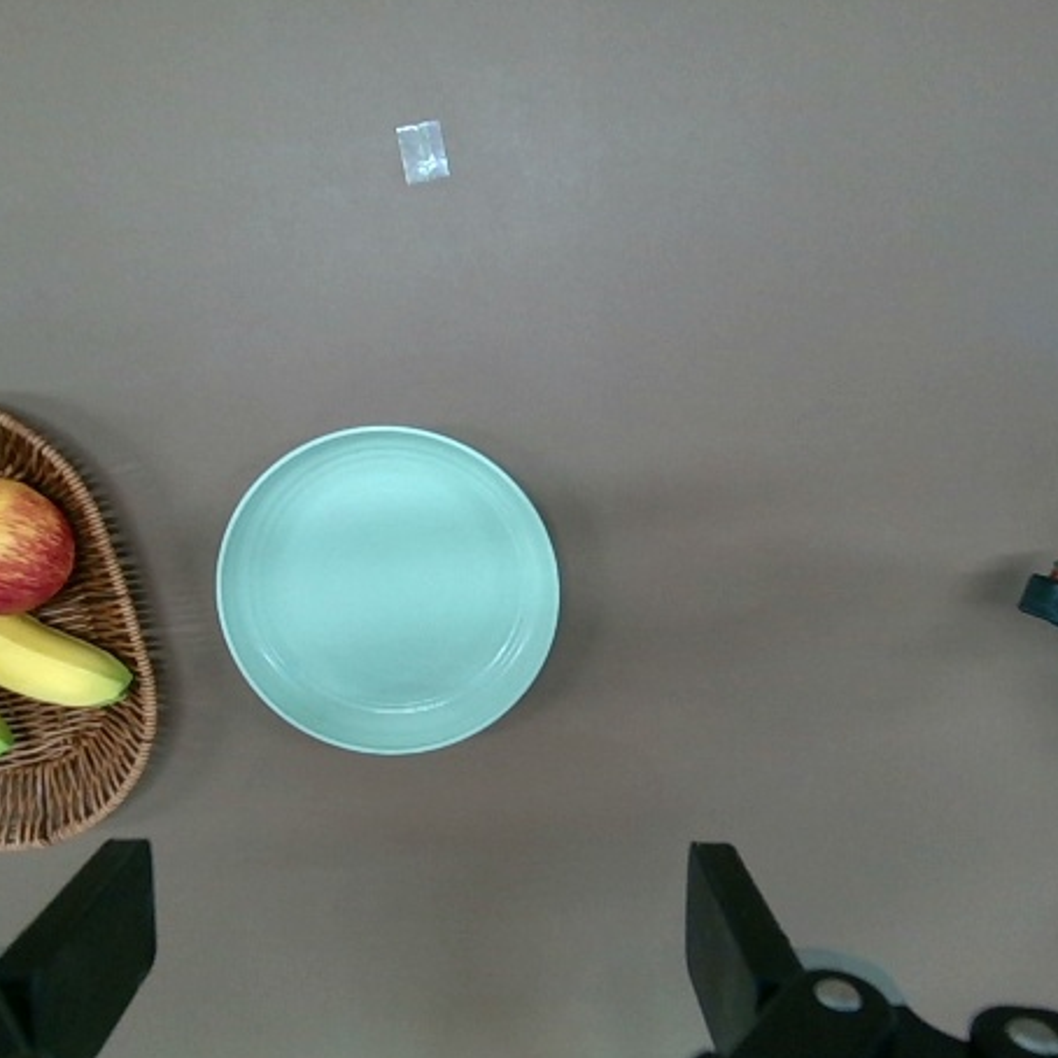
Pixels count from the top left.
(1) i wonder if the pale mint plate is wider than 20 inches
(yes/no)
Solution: No
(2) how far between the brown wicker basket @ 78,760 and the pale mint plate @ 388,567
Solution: It comes to 9.0 inches.
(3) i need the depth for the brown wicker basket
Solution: I'd estimate 21.8 inches.
